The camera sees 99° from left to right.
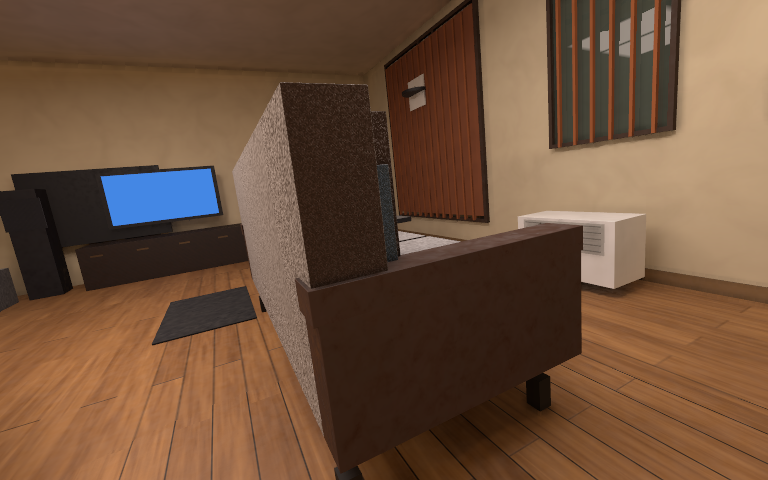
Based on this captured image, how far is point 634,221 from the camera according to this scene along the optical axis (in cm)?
206.8

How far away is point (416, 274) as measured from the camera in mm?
775

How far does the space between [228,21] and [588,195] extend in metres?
3.869

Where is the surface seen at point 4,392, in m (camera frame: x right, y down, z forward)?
(-2.016, 0.810, 1.764)

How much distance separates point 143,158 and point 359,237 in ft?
16.463

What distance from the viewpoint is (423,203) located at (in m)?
4.618

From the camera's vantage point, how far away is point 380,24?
3913 millimetres

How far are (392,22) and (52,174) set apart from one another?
4.399 meters

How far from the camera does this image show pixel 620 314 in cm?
188.1

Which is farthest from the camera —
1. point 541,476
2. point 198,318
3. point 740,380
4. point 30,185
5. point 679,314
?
point 30,185

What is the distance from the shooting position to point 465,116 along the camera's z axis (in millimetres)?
3593

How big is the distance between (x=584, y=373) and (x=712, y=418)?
386mm

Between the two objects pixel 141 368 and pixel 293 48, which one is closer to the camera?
pixel 141 368

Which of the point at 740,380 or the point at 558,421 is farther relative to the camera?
the point at 740,380

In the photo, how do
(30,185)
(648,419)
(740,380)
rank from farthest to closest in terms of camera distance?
(30,185)
(740,380)
(648,419)

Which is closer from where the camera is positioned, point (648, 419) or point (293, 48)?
point (648, 419)

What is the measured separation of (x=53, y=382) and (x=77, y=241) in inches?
122.69

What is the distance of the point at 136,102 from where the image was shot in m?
4.356

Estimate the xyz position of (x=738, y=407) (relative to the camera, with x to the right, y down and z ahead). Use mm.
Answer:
(1203, 568, 1127)

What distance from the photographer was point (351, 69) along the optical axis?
5323mm

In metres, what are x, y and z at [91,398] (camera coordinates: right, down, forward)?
(-1.423, 0.771, 1.616)

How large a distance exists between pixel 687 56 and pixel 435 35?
2539 millimetres

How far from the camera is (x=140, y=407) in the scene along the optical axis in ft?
4.918
